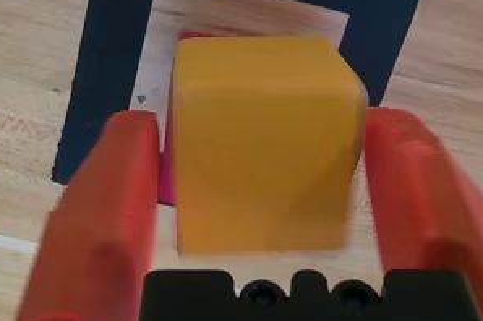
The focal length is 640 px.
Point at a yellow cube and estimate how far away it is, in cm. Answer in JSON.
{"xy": [266, 107], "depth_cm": 12.8}
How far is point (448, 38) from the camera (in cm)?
20.8
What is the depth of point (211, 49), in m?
0.151
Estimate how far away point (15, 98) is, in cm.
21.3
